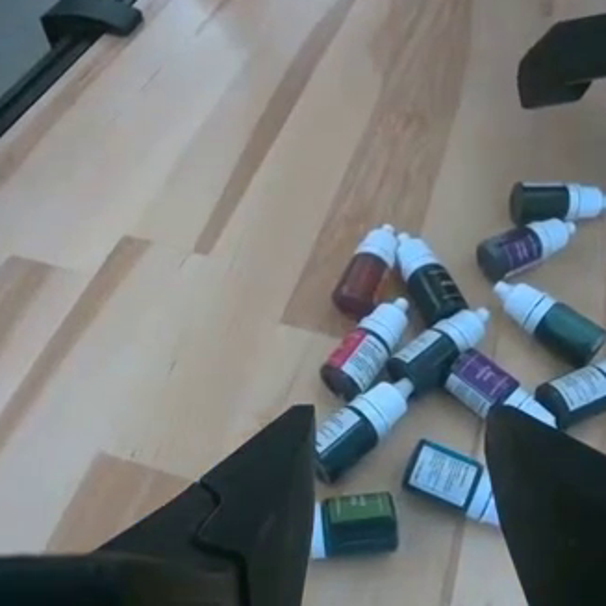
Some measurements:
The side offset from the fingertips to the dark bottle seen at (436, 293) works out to 27 mm right.
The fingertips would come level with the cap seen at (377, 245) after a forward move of 160 mm.
